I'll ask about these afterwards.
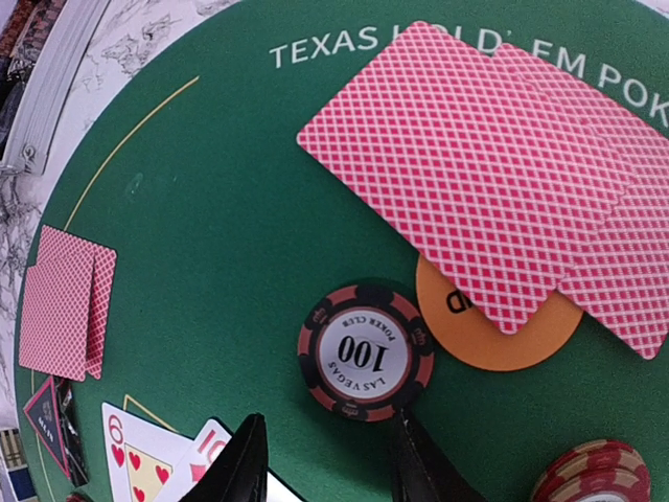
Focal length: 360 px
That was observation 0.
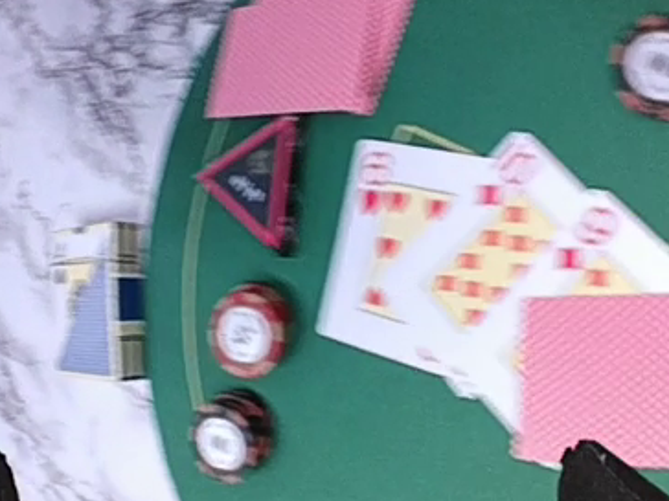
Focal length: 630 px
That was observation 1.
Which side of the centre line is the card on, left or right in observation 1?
Right

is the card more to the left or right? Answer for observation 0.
Right

